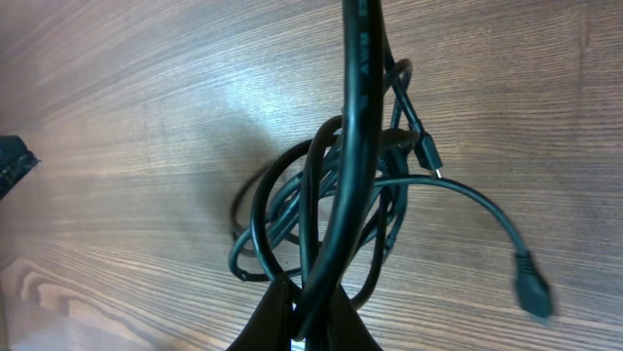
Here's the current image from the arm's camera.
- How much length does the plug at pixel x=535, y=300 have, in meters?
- ~0.050 m.
